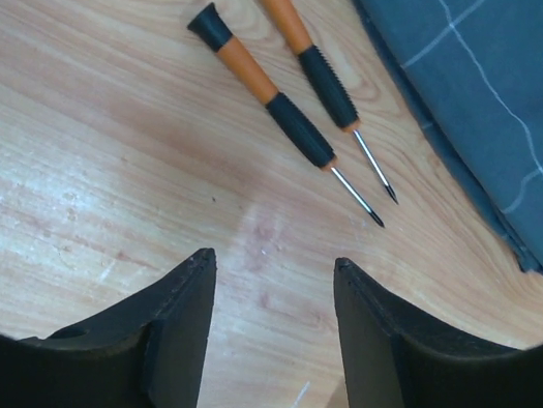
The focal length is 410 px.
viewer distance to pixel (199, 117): 192 millimetres
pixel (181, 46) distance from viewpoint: 185 millimetres
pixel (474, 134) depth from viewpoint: 206 millimetres
